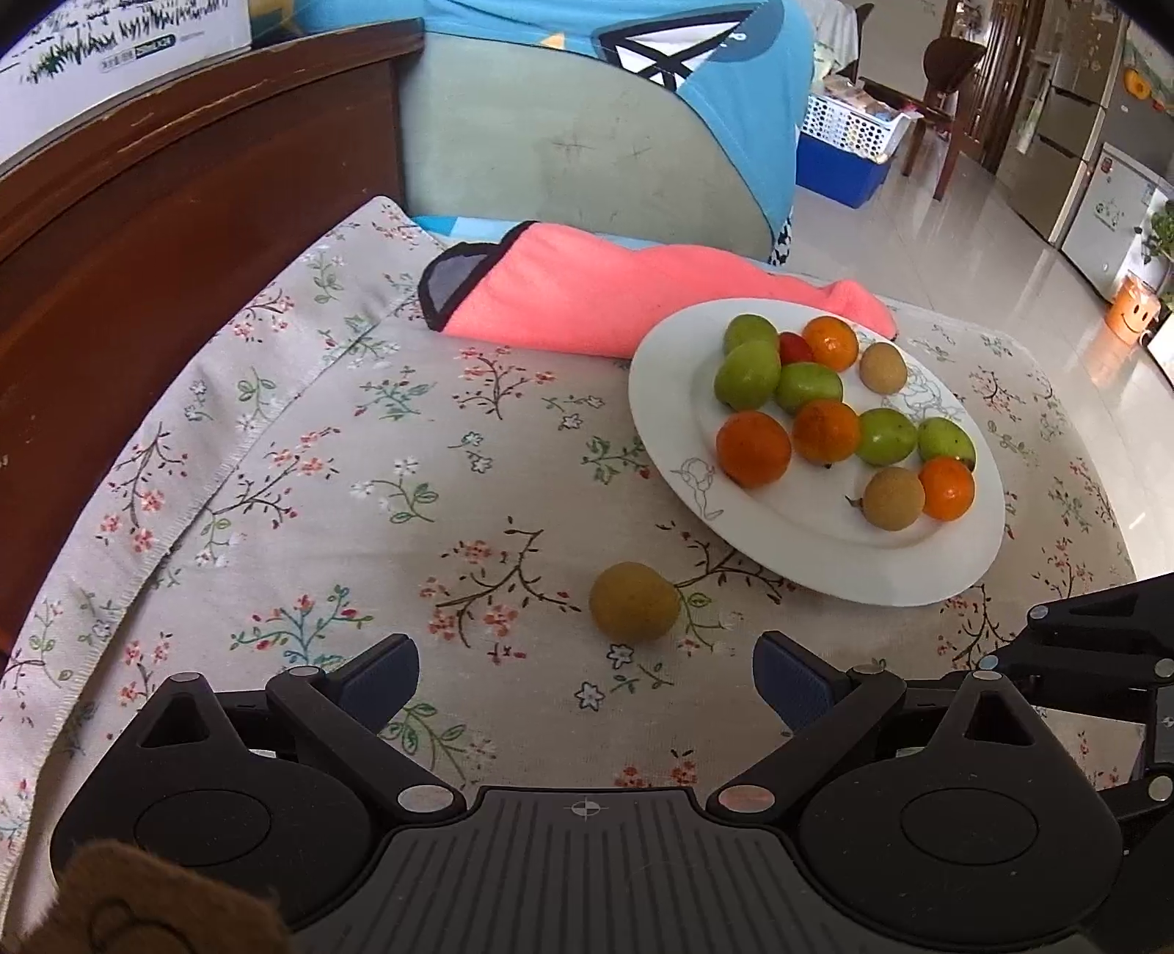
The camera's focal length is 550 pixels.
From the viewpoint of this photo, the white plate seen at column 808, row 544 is 0.20 m away.
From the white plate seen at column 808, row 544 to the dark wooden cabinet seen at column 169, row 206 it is 0.33 m.
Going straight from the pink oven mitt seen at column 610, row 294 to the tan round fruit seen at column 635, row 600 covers 0.18 m.
